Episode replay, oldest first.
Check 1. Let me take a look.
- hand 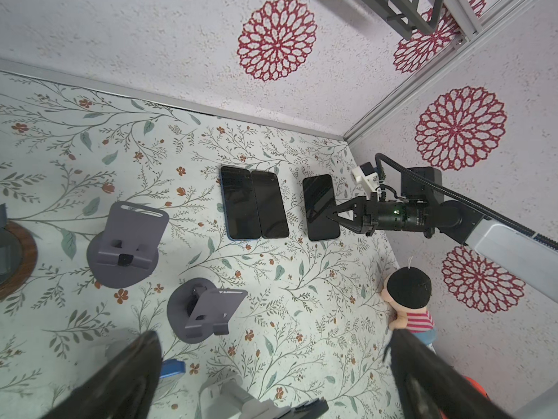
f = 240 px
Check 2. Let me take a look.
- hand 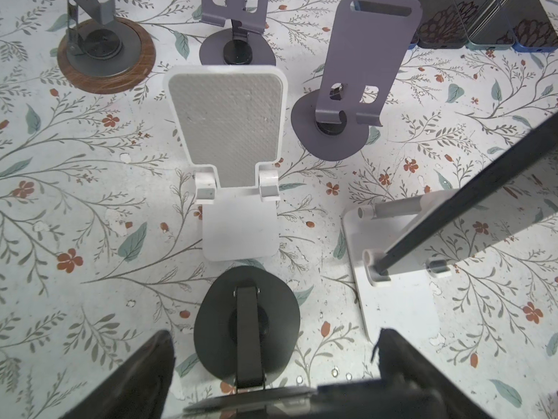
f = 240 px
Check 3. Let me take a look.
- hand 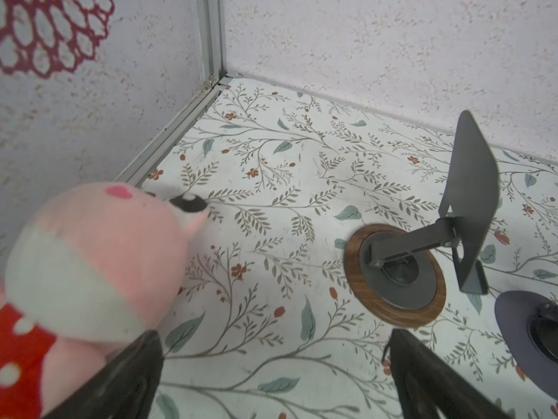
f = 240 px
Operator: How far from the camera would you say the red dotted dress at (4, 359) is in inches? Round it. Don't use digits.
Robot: Four inches
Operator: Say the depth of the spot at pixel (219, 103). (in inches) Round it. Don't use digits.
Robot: Fourteen inches
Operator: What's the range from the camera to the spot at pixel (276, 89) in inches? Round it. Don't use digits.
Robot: Sixteen inches
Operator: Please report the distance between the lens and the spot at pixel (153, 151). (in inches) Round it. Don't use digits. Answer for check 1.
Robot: Seventeen inches
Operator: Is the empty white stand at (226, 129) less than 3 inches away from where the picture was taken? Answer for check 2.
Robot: No
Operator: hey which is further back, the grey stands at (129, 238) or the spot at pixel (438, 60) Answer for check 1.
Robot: The spot at pixel (438, 60)
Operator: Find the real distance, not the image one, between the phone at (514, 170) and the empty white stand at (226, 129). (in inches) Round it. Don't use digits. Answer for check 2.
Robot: Five inches
